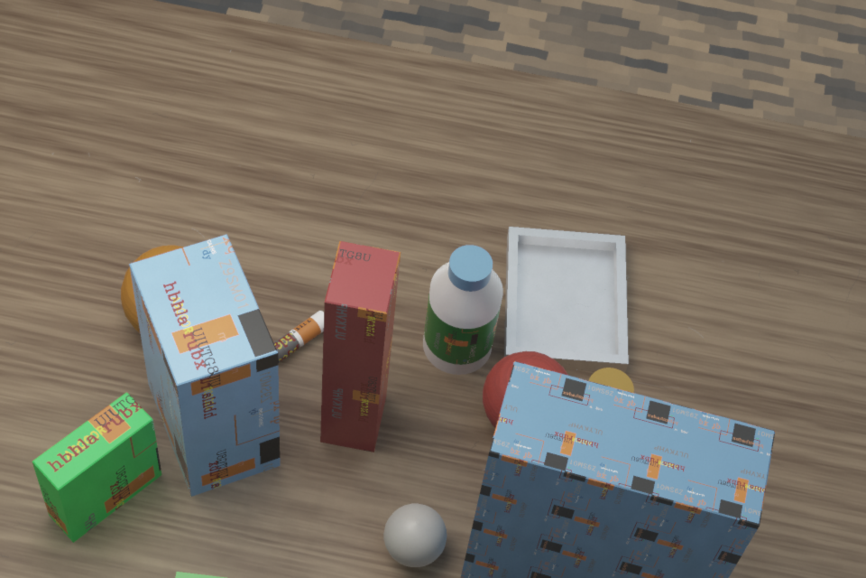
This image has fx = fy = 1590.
Say which is nearer to the lens: pixel (259, 67) or the ball at (415, 535). Format: JSON
Answer:
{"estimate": "ball at (415, 535)"}
I'm wondering how far the ball at (415, 535) is from pixel (248, 441). Measure in meters. Format: JSON
Answer:
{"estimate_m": 0.13}
What depth would a depth sensor at the camera report for pixel (248, 441)? Measure in meters. Format: JSON
Answer:
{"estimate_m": 1.07}
distance camera the box at (208, 363)
Measure in meters. Format: JSON
Answer:
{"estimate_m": 0.98}
Find the depth of pixel (277, 480). Measure in meters. Format: JSON
Answer:
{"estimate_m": 1.12}
